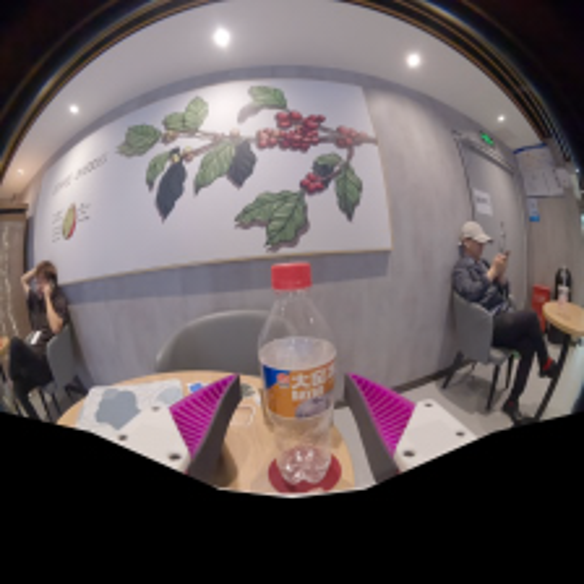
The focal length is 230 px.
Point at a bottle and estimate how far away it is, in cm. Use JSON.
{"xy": [295, 350], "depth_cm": 16.1}
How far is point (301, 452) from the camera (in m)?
0.182
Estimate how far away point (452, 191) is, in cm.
128.0
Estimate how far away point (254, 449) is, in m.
0.267
